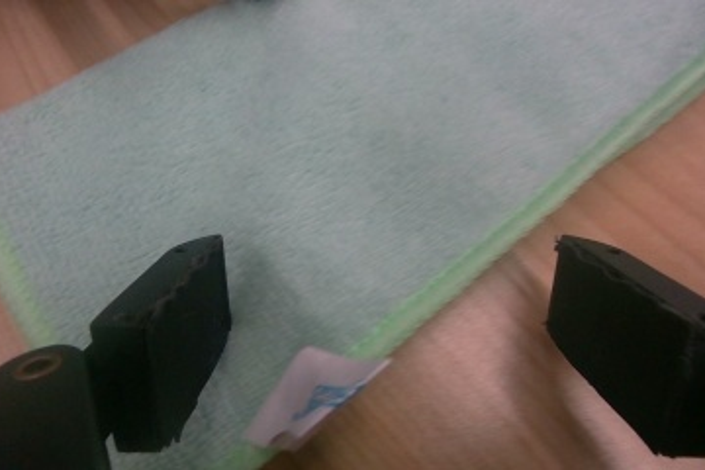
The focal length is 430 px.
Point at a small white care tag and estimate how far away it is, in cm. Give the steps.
Position in the image: (316, 400)
Opposite edges: (251, 443), (344, 356)
Size in pixels = sqrt((344 - 251)^2 + (443 - 356)^2) = 127 px
Actual size: about 2.8 cm
Depth = focal length * actual size / size in pixels = 430 * 2.8 / 127 = 9.5 cm
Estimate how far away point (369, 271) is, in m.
0.110
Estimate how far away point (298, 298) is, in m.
0.108
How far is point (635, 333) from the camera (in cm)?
6.7
